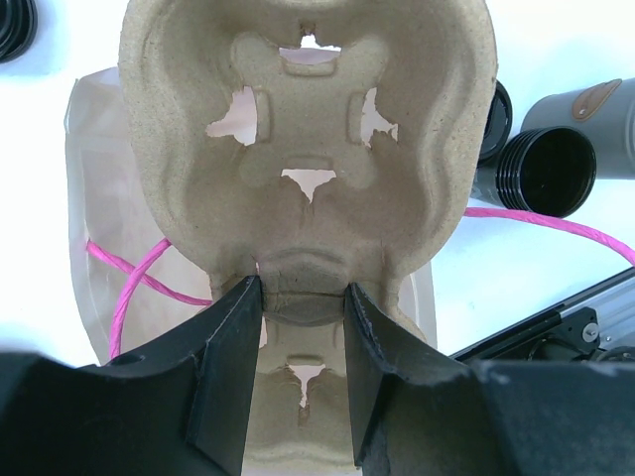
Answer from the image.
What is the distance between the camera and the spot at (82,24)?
35.6cm.
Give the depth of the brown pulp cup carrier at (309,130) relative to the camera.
14.3cm.
